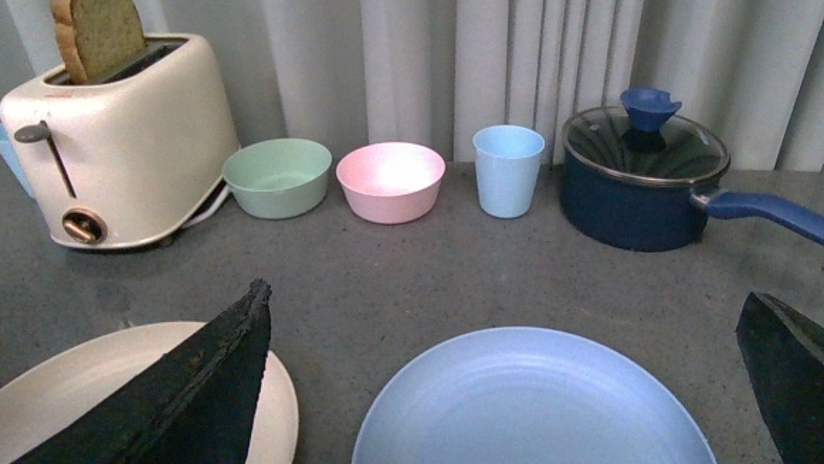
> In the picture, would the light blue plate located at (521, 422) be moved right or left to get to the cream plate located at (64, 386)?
Left.
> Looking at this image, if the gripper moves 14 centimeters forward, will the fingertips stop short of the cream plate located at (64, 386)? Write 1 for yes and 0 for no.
1
